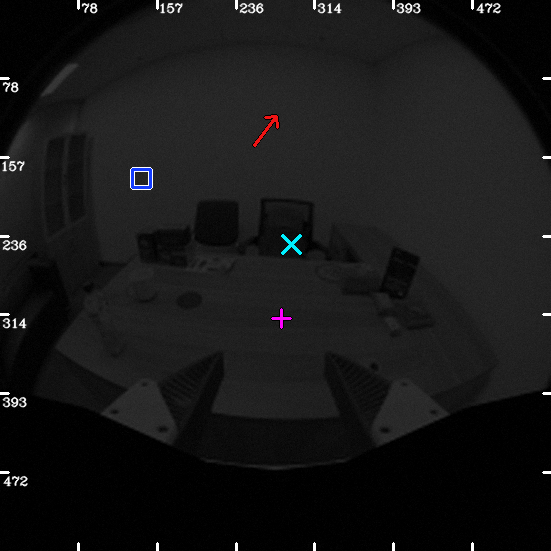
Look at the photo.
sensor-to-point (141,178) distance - 176.3 centimetres
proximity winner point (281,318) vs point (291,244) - point (281,318)
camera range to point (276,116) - 155.3 centimetres
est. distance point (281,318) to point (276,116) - 180.4 centimetres
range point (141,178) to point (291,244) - 173.7 centimetres
